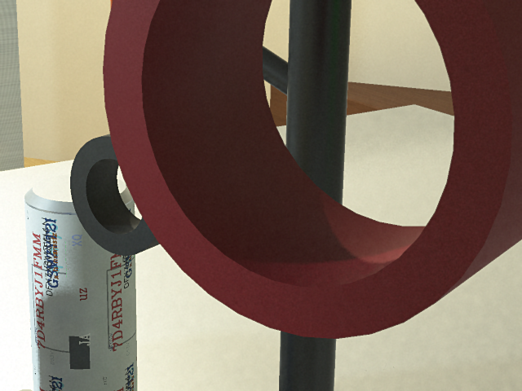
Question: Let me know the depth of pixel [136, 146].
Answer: 0.256 m

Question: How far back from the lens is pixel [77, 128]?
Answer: 3.555 m

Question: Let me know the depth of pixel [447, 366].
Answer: 0.666 m

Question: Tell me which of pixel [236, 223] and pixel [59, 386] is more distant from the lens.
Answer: Pixel [59, 386]

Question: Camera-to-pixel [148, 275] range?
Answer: 0.791 m

